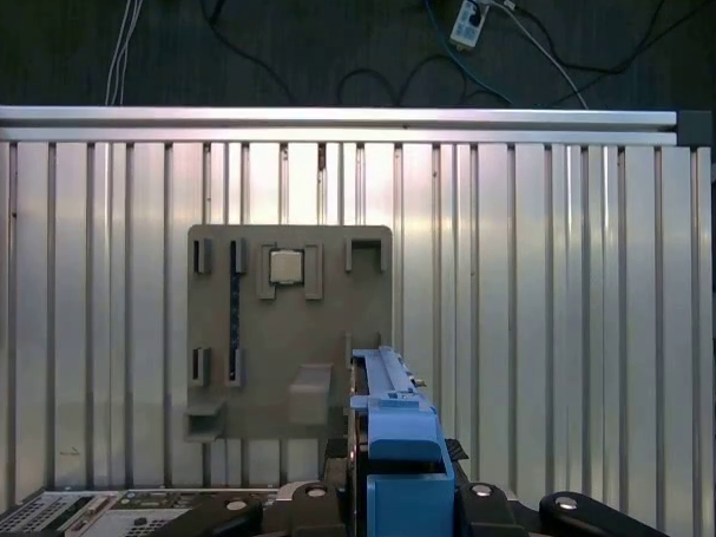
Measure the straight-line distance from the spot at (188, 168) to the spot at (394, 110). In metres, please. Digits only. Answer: 0.22
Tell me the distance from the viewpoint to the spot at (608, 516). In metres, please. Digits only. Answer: 0.10
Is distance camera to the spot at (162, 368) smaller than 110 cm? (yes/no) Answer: Yes.
